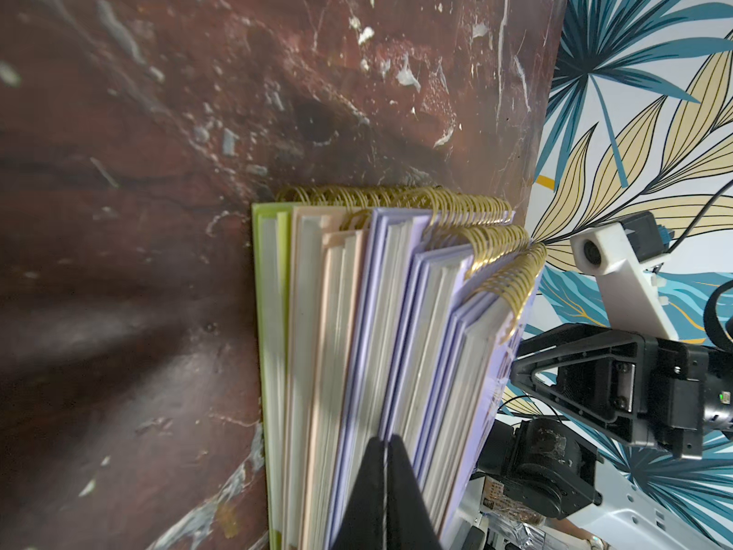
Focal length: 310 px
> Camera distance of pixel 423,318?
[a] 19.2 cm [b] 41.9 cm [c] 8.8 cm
[c] 8.8 cm
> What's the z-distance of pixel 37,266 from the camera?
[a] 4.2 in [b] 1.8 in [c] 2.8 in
[c] 2.8 in
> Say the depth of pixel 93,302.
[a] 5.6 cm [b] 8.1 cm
[b] 8.1 cm
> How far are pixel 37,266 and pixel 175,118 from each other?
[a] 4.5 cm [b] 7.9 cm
[a] 4.5 cm
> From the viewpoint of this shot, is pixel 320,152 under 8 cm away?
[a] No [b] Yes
[a] No
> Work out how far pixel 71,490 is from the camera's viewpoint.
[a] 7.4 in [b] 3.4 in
[b] 3.4 in
